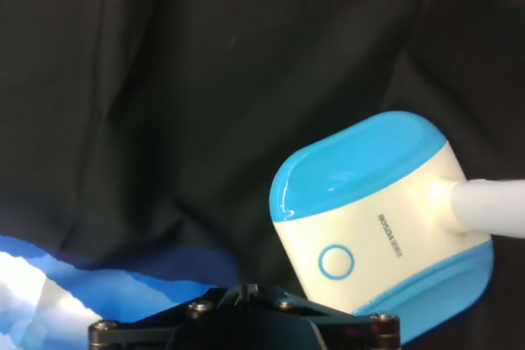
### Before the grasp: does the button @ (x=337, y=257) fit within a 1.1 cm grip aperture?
no

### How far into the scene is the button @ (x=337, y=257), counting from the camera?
32.8 cm

